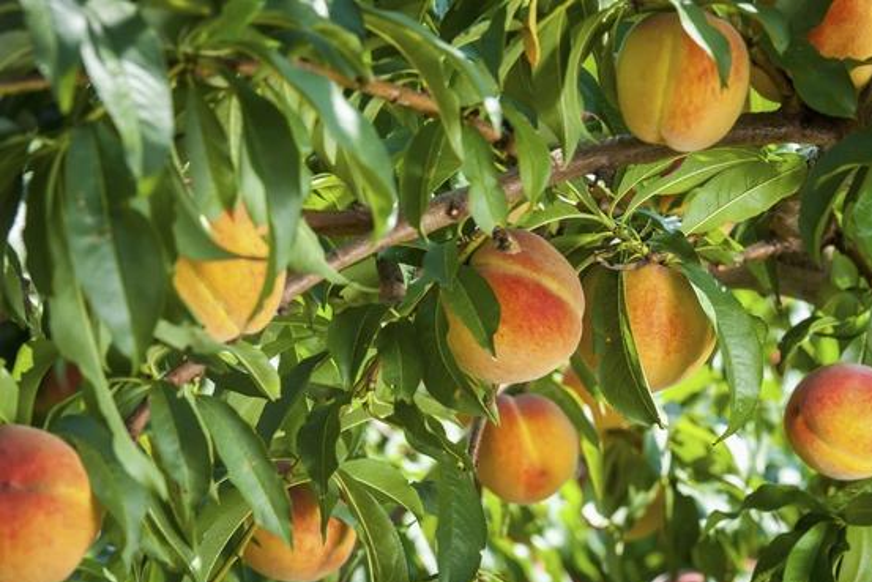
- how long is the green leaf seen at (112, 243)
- Along its longest axis, the green leaf seen at (112, 243) measures 96 millimetres.
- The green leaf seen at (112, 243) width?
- From the image, the width of the green leaf seen at (112, 243) is estimated at 34 millimetres.
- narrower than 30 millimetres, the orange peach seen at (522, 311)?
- no
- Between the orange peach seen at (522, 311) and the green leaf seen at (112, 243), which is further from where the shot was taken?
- Of the pair the green leaf seen at (112, 243) and the orange peach seen at (522, 311), the one farther out is the orange peach.
